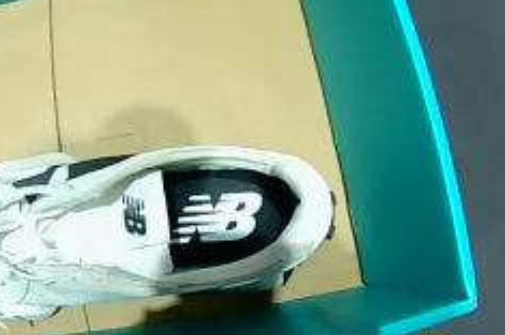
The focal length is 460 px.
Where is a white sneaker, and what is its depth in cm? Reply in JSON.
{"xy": [35, 237], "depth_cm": 23.0}
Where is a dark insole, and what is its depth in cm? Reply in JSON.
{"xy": [231, 215], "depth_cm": 28.0}
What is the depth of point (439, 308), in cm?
20.6
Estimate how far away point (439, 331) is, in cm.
35.3
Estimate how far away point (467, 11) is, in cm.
40.8
